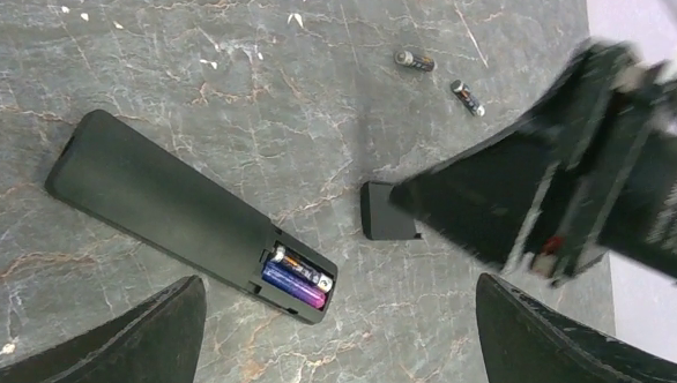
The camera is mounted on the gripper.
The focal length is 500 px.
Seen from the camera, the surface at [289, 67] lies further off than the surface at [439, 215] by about 0.046 m.
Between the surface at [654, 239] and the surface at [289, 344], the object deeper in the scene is the surface at [289, 344].
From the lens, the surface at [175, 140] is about 0.231 m away.
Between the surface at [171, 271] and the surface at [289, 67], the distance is 0.135 m.
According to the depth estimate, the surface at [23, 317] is 0.176 m from the camera.
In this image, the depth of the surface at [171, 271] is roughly 0.219 m.
